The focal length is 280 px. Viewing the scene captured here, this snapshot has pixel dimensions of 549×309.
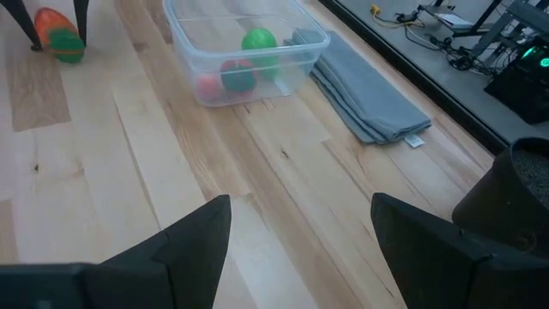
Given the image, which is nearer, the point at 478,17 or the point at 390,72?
the point at 390,72

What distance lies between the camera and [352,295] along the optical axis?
9.35 inches

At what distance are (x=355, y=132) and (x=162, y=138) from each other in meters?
0.234

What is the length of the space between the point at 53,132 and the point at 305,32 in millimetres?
306

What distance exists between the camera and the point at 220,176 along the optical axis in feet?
0.921

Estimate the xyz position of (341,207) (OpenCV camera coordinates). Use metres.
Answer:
(0.069, 0.052, 0.291)

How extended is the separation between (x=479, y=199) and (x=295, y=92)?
24.8 centimetres

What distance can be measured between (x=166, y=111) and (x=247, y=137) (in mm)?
97

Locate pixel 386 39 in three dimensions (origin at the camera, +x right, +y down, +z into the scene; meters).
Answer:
(0.210, -0.221, 0.525)

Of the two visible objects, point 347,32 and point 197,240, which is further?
point 347,32

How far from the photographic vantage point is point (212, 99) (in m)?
0.323

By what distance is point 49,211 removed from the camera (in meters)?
0.224

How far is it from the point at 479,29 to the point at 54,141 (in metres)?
4.191

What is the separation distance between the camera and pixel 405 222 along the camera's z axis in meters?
0.082

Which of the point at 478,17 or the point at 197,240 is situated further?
the point at 478,17

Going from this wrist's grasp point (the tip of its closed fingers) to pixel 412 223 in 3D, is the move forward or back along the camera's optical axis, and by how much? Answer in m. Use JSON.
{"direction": "back", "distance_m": 0.031}

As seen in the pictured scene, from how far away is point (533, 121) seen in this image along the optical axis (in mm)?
2272

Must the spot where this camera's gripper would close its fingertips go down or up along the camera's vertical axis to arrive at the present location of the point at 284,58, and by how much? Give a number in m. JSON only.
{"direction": "up", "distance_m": 0.128}

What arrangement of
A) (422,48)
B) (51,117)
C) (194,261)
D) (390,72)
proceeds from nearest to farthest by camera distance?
1. (194,261)
2. (51,117)
3. (390,72)
4. (422,48)

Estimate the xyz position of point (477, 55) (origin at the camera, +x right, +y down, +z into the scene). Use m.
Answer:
(2.169, -1.092, 2.970)

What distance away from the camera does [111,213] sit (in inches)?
9.22

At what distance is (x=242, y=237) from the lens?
24.8cm

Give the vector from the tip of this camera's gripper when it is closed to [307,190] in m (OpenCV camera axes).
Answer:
(0.023, 0.016, 0.185)

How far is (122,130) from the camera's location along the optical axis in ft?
0.944

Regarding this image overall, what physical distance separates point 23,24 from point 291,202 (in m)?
0.352

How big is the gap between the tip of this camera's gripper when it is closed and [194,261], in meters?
0.050

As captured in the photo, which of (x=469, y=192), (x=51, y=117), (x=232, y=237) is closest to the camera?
(x=232, y=237)
